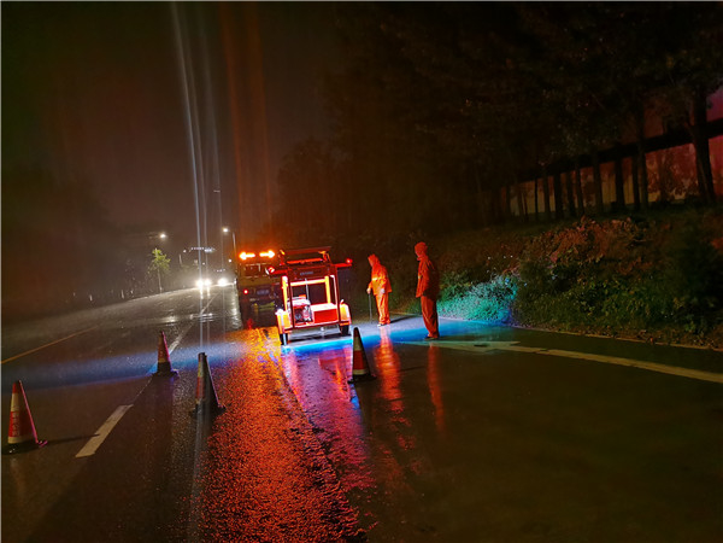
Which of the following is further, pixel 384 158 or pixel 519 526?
pixel 384 158

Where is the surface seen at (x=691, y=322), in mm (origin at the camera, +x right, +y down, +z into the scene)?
(5174, 804, 9727)

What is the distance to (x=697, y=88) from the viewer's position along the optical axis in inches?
529

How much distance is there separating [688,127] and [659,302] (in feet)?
23.3

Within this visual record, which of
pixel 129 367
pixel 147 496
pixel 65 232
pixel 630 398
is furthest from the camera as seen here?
pixel 65 232

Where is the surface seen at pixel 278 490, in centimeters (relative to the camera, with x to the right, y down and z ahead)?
(-70, 186, 527)

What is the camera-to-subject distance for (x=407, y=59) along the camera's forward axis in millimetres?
20031

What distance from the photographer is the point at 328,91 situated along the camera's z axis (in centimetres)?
2683

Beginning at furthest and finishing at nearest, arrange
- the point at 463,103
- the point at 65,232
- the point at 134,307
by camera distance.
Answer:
the point at 65,232 > the point at 134,307 > the point at 463,103

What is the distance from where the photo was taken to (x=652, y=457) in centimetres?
511

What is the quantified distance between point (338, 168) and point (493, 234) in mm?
26093

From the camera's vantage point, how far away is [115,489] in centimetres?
568

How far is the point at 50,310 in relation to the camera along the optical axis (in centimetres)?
4747

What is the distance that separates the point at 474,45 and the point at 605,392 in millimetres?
11514

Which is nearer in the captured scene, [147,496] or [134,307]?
[147,496]

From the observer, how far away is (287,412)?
8.04 metres

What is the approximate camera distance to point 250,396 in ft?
30.3

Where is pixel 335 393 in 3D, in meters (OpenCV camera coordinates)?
(-0.37, 1.73, 8.76)

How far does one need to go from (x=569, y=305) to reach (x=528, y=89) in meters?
6.29

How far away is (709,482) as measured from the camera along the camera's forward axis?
15.0 feet

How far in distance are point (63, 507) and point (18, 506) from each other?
50cm

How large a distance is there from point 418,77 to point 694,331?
13010mm

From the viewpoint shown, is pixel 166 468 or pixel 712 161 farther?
pixel 712 161
